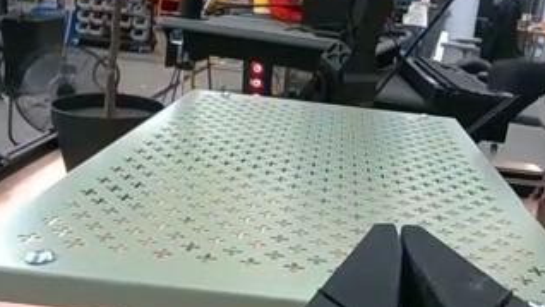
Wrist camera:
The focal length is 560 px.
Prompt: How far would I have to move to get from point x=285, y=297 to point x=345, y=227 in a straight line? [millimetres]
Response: approximately 59 mm

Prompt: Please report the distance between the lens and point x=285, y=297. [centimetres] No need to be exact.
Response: approximately 19 cm

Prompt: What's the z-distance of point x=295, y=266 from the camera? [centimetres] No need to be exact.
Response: approximately 21 cm

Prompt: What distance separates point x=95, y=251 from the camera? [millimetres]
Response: approximately 208 mm

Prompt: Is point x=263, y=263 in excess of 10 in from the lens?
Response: no

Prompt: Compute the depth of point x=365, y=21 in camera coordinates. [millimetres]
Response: approximately 683 mm

